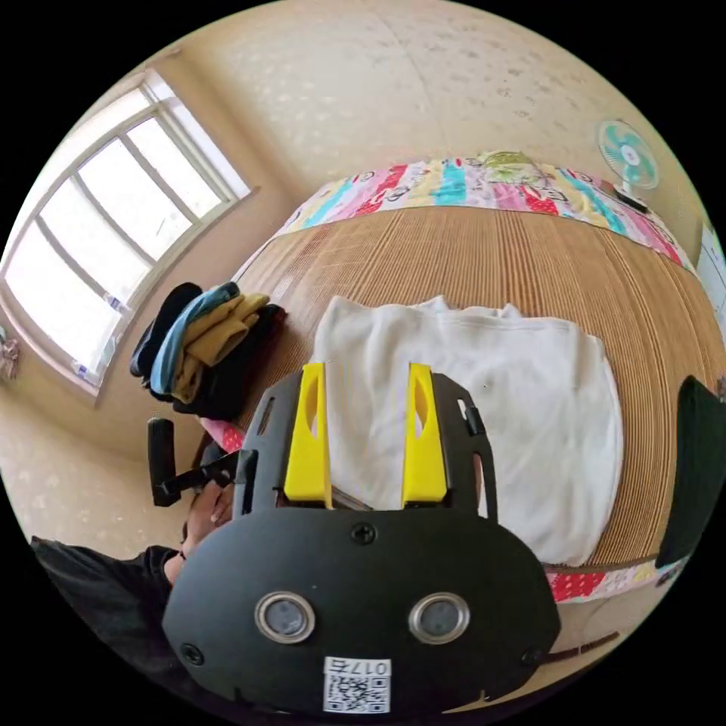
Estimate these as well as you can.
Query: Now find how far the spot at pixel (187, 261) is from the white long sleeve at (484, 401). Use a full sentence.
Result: The actual distance between the white long sleeve at (484, 401) and the spot at pixel (187, 261) is close to 180.7 cm.
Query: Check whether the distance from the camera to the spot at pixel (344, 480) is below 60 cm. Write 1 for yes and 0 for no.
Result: 1
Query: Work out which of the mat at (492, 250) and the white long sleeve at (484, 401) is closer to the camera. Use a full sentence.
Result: Depth-wise, of the mat at (492, 250) and the white long sleeve at (484, 401), the nearer is the white long sleeve.
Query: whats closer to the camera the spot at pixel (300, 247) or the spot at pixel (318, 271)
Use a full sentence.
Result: The nearer to the camera, of the spot at pixel (300, 247) and the spot at pixel (318, 271), is the spot at pixel (318, 271).
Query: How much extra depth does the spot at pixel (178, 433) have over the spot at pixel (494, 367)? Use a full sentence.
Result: From the viewpoint, the spot at pixel (178, 433) is farther than the spot at pixel (494, 367) by approximately 98.1 cm.
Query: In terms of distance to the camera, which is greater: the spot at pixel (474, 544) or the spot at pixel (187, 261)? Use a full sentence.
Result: Of the spot at pixel (474, 544) and the spot at pixel (187, 261), the one sitting further away is the spot at pixel (187, 261).
